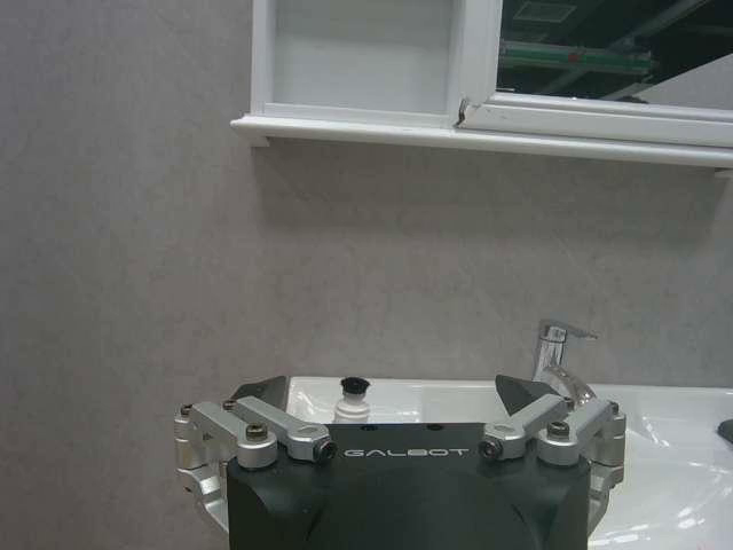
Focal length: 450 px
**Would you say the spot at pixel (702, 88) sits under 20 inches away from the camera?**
no

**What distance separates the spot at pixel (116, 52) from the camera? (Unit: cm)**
It's about 60.3 centimeters away.

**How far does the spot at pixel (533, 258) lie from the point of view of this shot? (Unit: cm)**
It's roughly 71.3 centimeters from the lens.

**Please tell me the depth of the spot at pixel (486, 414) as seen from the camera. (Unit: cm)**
The camera is 71.0 centimeters from the spot at pixel (486, 414).

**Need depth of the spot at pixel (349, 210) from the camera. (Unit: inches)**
Its depth is about 26.3 inches.

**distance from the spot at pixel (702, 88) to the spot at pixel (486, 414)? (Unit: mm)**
roughly 579 millimeters

